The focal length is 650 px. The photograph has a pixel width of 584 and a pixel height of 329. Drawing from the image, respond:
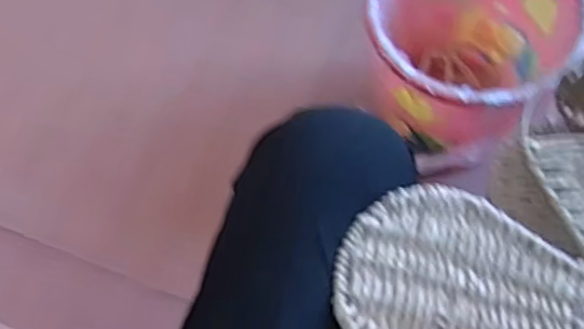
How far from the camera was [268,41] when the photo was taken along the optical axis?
0.98 m

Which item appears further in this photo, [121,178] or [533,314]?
[121,178]

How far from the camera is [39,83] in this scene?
3.316 feet

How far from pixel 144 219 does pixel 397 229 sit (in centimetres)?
65.9

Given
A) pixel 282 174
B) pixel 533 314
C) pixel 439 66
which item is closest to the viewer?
pixel 533 314

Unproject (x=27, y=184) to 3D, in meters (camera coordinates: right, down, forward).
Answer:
(-0.391, 0.030, 0.977)

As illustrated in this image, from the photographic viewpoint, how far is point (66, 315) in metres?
0.94

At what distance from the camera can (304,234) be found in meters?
0.39

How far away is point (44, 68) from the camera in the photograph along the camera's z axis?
1.02 m

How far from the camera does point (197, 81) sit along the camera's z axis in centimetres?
98.6

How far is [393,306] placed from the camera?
0.37 m

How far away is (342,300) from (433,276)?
0.177ft

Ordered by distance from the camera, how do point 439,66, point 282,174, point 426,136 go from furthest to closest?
point 439,66
point 426,136
point 282,174

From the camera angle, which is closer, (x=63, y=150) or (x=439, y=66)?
(x=439, y=66)

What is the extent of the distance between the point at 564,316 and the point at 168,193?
70.8cm

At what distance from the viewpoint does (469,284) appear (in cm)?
37.1

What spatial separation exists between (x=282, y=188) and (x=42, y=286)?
25.84 inches

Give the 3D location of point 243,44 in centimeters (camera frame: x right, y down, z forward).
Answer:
(-7.4, -18.2, 98.1)

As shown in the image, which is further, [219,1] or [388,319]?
[219,1]

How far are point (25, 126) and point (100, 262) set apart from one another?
0.779 feet

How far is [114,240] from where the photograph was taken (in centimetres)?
97.3

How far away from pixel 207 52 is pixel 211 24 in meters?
0.04

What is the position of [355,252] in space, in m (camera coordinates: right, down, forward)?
(0.037, 0.052, 0.381)
